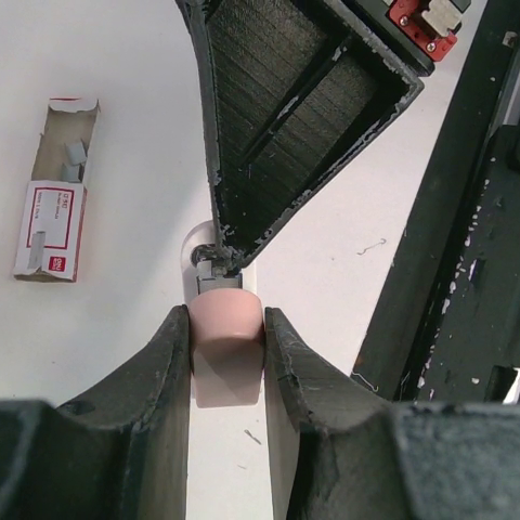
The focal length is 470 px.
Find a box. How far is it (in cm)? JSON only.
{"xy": [55, 194], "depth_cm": 31.3}
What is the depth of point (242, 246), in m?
0.15
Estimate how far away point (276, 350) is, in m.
0.11
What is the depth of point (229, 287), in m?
0.14
